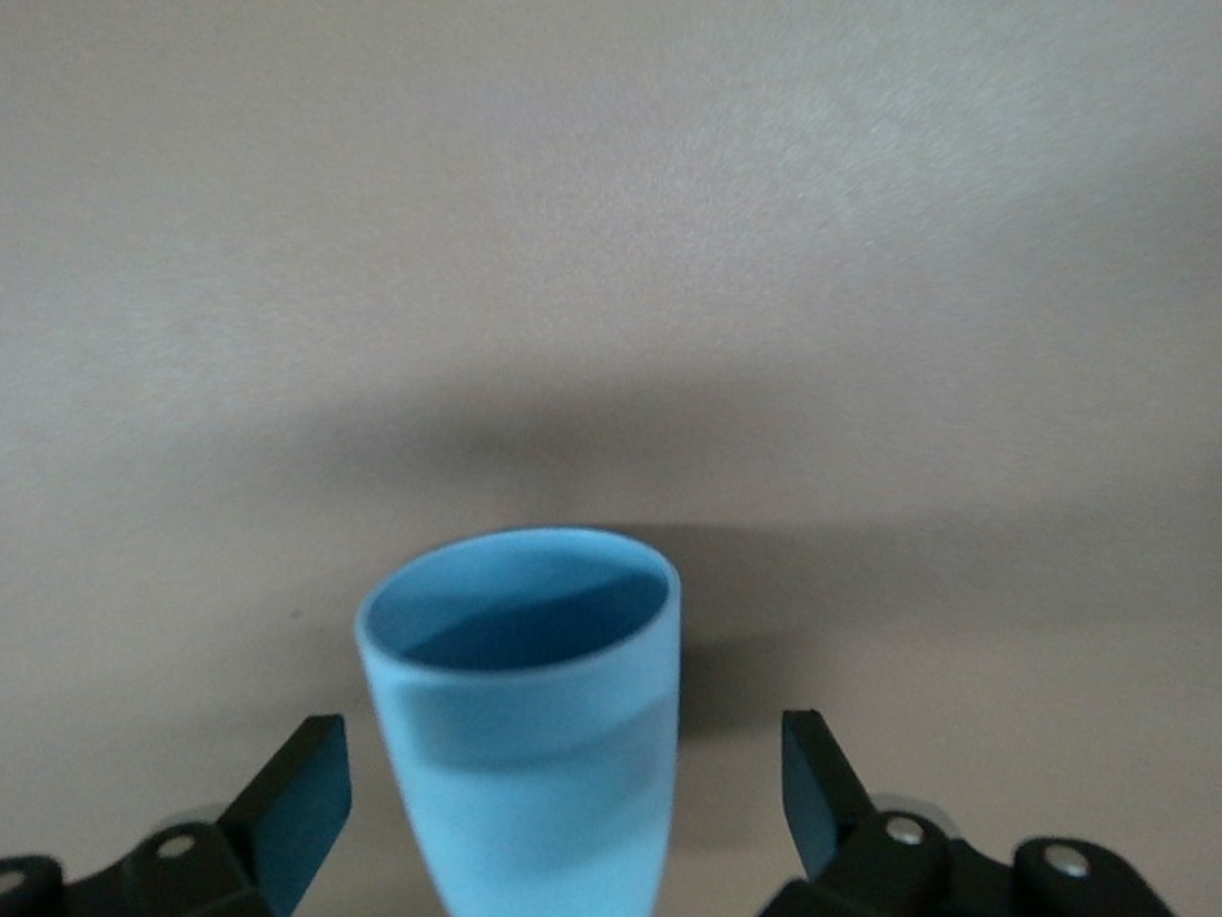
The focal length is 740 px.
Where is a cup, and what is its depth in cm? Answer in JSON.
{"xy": [520, 650], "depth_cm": 20.8}
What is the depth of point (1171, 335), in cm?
18.3
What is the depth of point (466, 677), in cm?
15.3
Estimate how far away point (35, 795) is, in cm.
25.4
